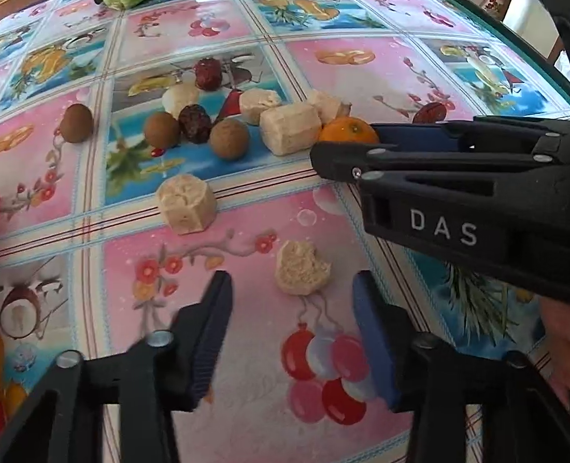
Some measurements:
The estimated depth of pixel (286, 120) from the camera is 15.5 cm.
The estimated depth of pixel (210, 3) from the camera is 28.0 cm.
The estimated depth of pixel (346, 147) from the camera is 13.2 cm.
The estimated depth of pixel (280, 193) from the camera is 16.0 cm.
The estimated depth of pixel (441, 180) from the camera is 7.6 cm.
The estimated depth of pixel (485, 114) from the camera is 20.6 cm.
